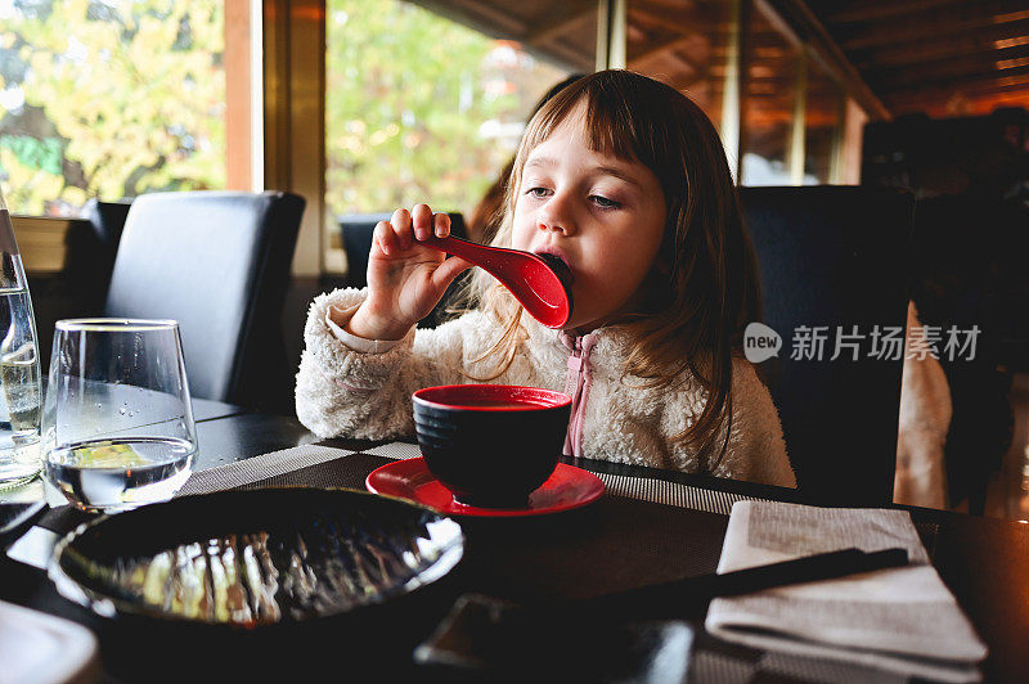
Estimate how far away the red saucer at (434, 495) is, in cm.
58.8
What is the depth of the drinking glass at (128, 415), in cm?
50.3
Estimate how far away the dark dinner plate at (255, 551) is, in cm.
40.6
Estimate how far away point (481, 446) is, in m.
0.523
